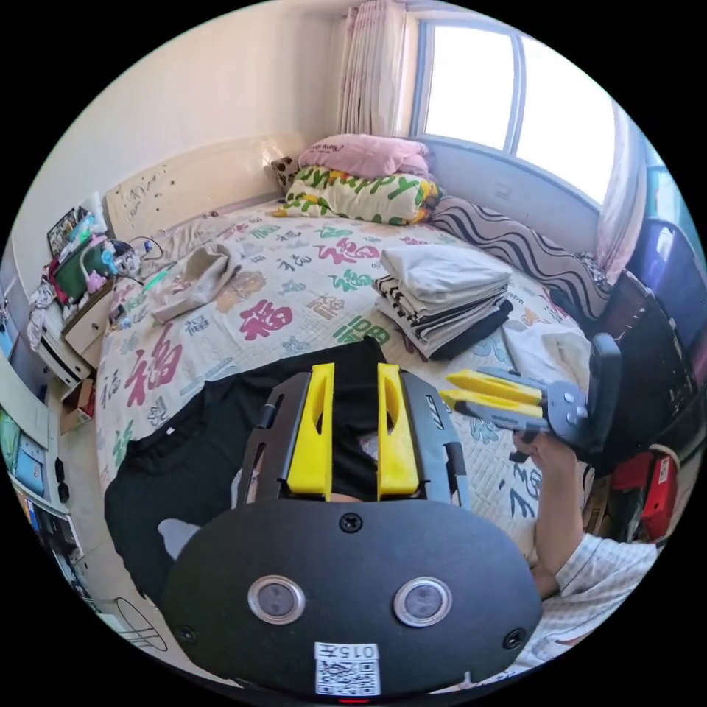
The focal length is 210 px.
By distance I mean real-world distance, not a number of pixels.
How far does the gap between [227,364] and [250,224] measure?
0.985m

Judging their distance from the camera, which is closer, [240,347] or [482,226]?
[240,347]

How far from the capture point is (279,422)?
0.265 ft

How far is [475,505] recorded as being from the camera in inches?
9.42

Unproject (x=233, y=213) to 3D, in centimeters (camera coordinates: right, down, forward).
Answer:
(-88.9, -105.5, 109.3)

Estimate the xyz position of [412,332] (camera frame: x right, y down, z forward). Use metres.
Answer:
(0.104, -0.052, 0.376)

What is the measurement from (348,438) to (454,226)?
1157 mm

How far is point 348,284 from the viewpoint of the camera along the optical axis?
52.4cm

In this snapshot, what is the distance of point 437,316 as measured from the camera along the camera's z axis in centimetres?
35.4

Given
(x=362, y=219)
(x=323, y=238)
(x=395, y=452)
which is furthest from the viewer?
(x=362, y=219)

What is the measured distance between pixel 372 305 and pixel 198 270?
564 mm

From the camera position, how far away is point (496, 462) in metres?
0.277

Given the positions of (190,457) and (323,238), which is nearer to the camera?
(190,457)

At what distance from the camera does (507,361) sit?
405 mm

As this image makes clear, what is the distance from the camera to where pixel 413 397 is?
9.4 centimetres

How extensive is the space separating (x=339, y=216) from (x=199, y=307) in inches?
34.17

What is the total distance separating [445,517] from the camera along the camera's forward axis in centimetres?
4.5

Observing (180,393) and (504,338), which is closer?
(180,393)

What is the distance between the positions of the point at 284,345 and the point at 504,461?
0.468m

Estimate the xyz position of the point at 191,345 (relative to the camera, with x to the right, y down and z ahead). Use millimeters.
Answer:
(-383, -33, 385)

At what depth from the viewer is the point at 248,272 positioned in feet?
1.883

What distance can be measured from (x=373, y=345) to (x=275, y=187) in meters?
1.857

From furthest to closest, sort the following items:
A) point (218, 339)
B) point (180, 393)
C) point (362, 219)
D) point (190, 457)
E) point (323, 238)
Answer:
point (362, 219)
point (323, 238)
point (218, 339)
point (180, 393)
point (190, 457)
